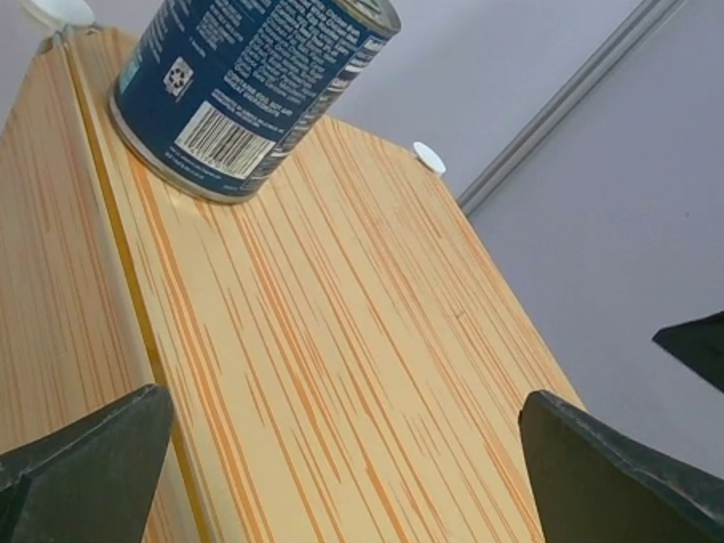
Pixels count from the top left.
Query: What distance is the point at [194, 200] from the camera at, in centimetres? Just the number.
Result: 29.0
Query: In this picture, how far from the camera is the point at [643, 107], in centimetres? Just the number.
Result: 89.4
Query: Tell me the distance from the viewpoint to the point at [598, 296]. Use centimetres. Just the number.
Result: 90.6
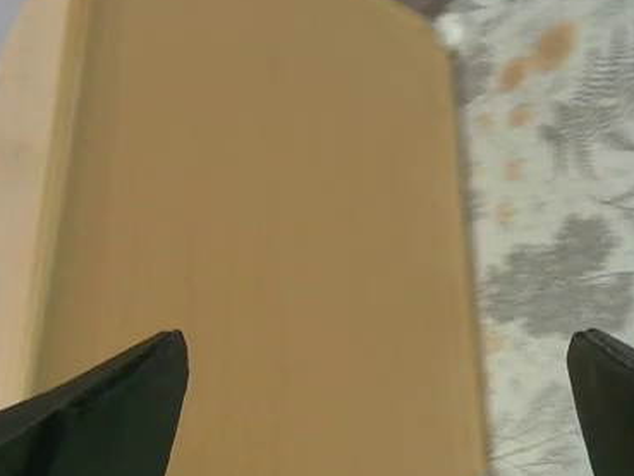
Query: What distance is the point at [478, 210] from the camera at, in centimetres? Just the number.
Result: 52.7
Query: In this picture, how far from the camera is the point at [90, 305], in centimetres? Just the number.
Result: 34.3
Query: Tell me the distance from the viewpoint to the point at [504, 401]. Use centimetres. Just the number.
Result: 46.2
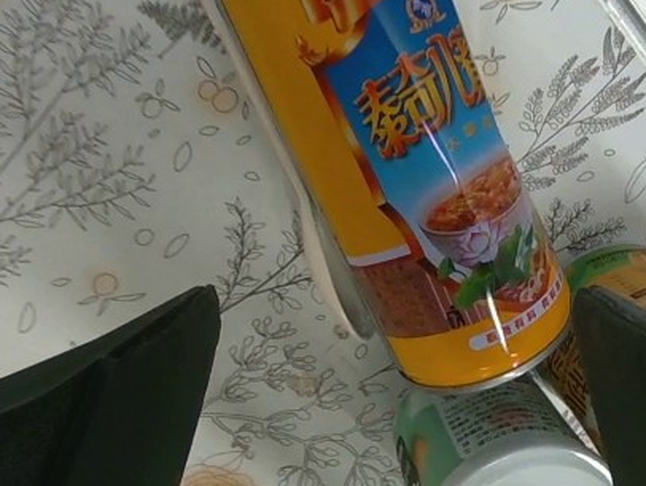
Query: What distance is the point at [589, 418] from the camera at, in centimetres? Just the number.
Result: 19.6
Query: In this picture, how far from the camera is the point at [69, 389], in centimetres? Just the number.
Result: 9.1
Query: Tell me the distance from the viewpoint to the point at [164, 469]. Use centimetres. Just the number.
Result: 12.1
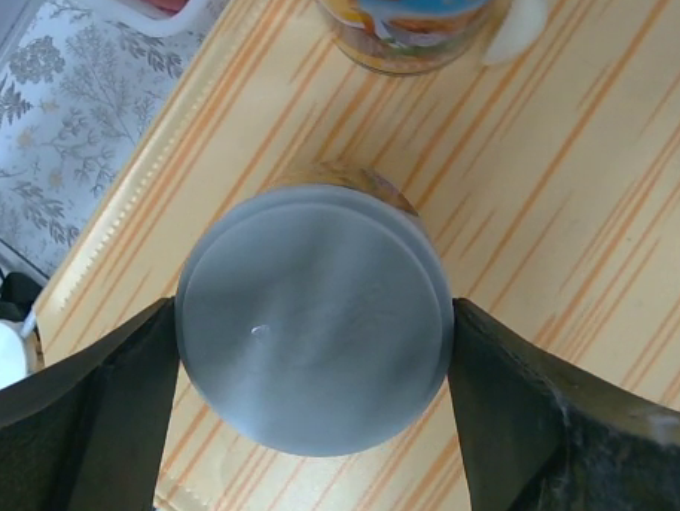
Query: What distance is the point at [405, 502] from the camera at, in centimetres? Just the number.
Result: 21.3
Query: In this picture, how far from the camera is the point at [82, 218], in centimetres? Just the number.
Result: 57.7
Query: Tell me the distance from the viewpoint to the point at [8, 398]. Use centimetres. Just the number.
Result: 8.0
